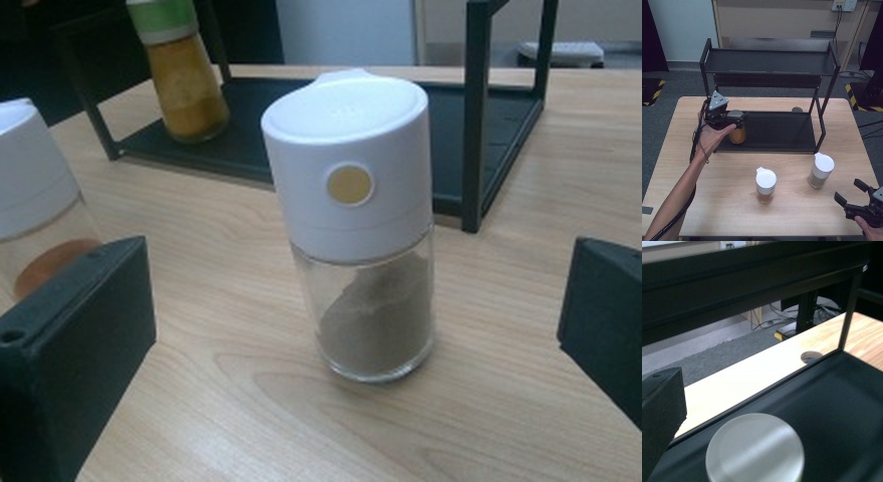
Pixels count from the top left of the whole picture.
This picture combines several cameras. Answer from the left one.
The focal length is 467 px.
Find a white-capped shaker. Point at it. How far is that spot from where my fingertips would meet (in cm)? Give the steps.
Where the fingertips would meet: pixel (351, 261), depth ≈ 11.2 cm
White-capped shaker: pixel (358, 227), depth ≈ 16.0 cm
Forward = object depth - fingertip depth = 16.0 - 11.2 = 4.8 cm
Right of the fingertips ≈ 0.6 cm
Down from the fingertips ≈ -0.8 cm
Straight-line distance = sqrt(forward^2 + right^2 + down^2) = sqrt(4.8^2 + 0.6^2 + (-0.8)^2) = 4.9 cm
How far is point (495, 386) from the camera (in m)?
0.208
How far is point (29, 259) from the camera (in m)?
0.237
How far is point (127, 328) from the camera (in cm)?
8.4
